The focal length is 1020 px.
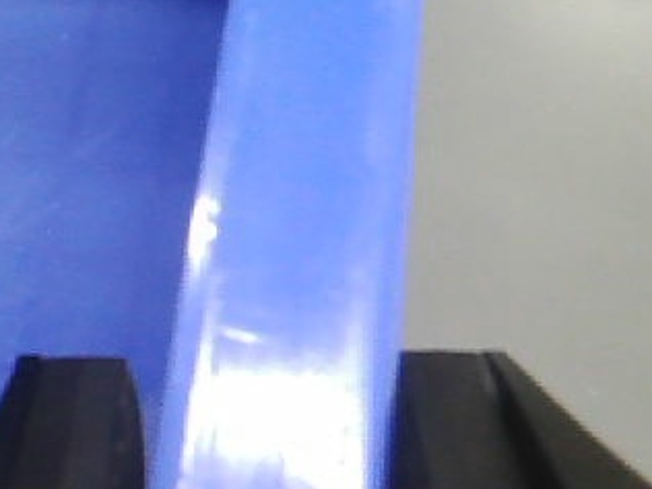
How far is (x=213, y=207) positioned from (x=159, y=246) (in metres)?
0.172

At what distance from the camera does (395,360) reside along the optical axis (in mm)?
107

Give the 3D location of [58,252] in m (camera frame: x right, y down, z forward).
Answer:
(-0.072, 0.002, 0.275)

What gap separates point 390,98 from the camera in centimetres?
11.8

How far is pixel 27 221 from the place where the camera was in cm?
27.7

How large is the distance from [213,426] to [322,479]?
0.038 feet

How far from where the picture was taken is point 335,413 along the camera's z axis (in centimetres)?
10.2

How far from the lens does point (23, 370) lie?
108mm

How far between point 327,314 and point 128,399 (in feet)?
0.072

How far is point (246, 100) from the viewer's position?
0.116 m

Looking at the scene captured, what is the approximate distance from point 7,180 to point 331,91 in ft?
0.611

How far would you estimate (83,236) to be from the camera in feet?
0.909

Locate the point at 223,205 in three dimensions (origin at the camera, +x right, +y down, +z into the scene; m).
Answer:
(-0.011, -0.004, 0.111)

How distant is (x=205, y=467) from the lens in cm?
9.8

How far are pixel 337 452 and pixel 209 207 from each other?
1.15 inches

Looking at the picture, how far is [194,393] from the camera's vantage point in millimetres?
102

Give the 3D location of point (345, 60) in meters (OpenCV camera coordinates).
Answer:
(0.002, -0.021, 0.118)
